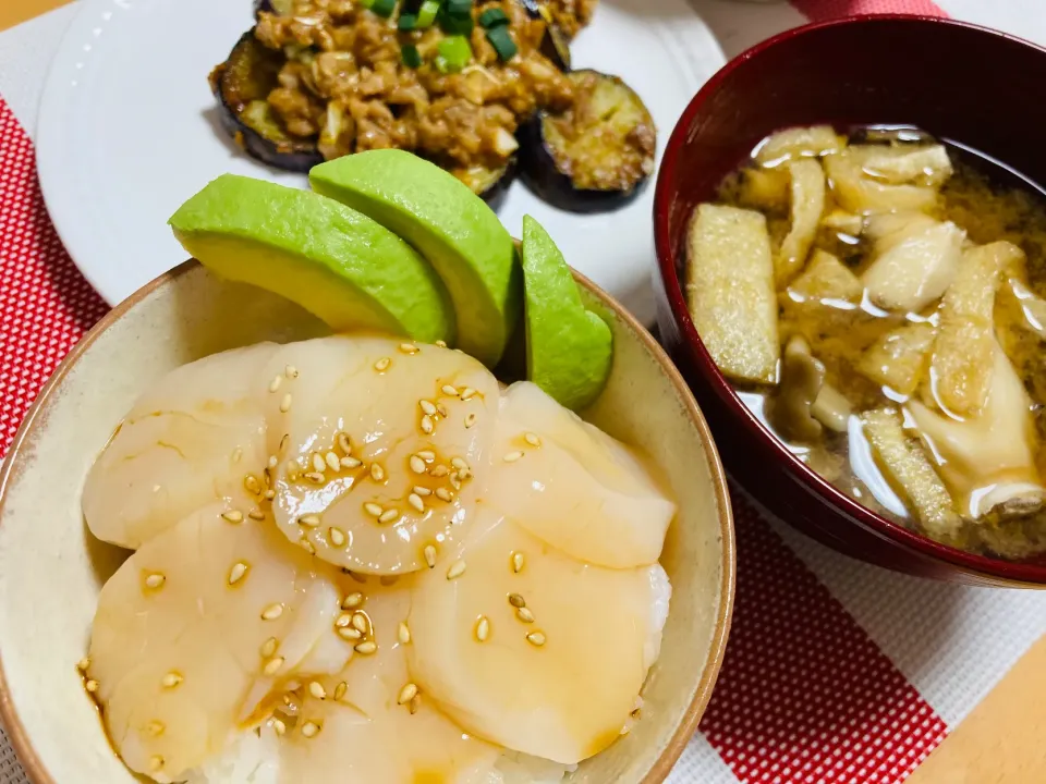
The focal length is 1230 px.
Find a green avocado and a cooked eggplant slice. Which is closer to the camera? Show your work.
Green avocado: at (316, 257), depth ≈ 22.0 cm
Cooked eggplant slice: at (590, 147), depth ≈ 33.5 cm
Comparison: 22.0 < 33.5
Answer: green avocado
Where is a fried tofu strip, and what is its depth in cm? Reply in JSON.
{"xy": [734, 291], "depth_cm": 27.1}
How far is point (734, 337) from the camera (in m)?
0.267
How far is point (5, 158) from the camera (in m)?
0.312
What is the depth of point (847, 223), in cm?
28.9
